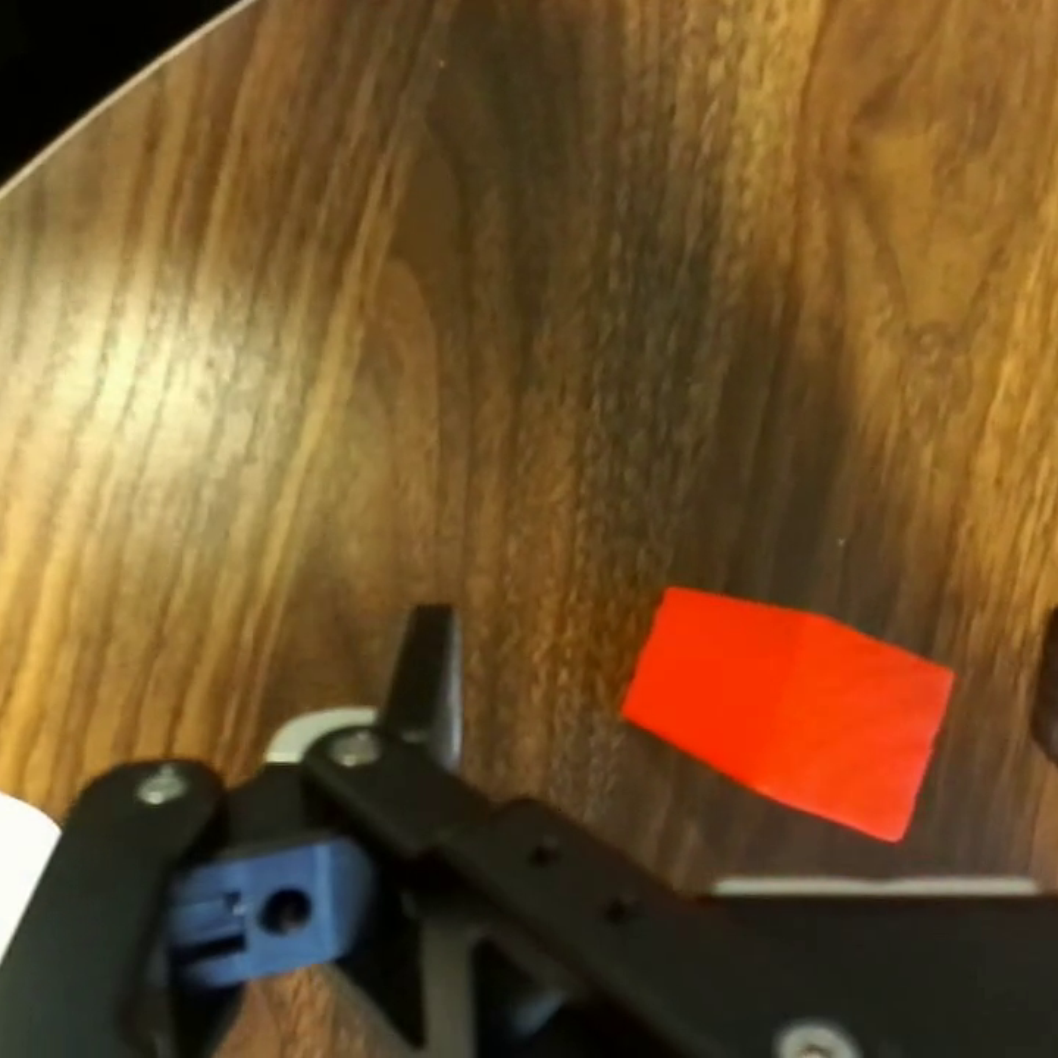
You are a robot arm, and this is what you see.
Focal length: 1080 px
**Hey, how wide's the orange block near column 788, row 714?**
Approximately 2.9 centimeters.

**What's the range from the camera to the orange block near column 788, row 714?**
The camera is 16.9 centimeters from the orange block near column 788, row 714.

